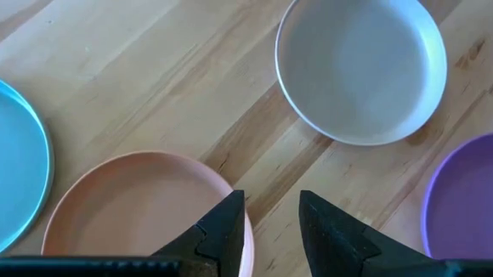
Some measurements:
left-right and up-down from the gripper axis to the plate located at (x=138, y=213):
left: 119 millimetres; down: 89 millimetres
forward reach from fingertips to the plate located at (x=138, y=213):
135 millimetres
